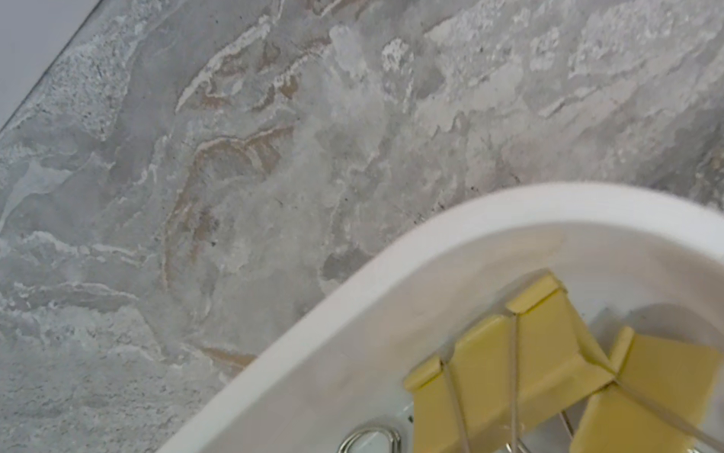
What's the 3D distance pixel 533,107 to pixel 137,199? (in millimetres) A rough figure will do.
=> 131 mm
What's the 3D distance pixel 37,292 to pixel 527,393? (in millimetres) A rough figure will do.
=> 176 mm
What's the 3D distance pixel 541,331 to pixel 533,125? (in millimetres) A rough figure will do.
=> 54 mm
Guess how far pixel 541,331 is from the lens. (in millimetres) A rough figure will do.
=> 113 mm
distance from camera to pixel 527,393? (in millimetres) A rough figure will do.
=> 109 mm
